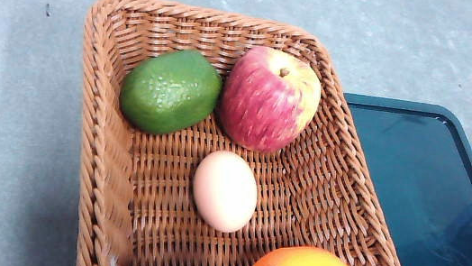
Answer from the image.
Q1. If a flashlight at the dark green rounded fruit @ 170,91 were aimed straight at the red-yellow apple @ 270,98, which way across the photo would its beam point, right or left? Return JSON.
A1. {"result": "right"}

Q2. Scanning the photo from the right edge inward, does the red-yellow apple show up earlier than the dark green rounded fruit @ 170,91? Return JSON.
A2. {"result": "yes"}

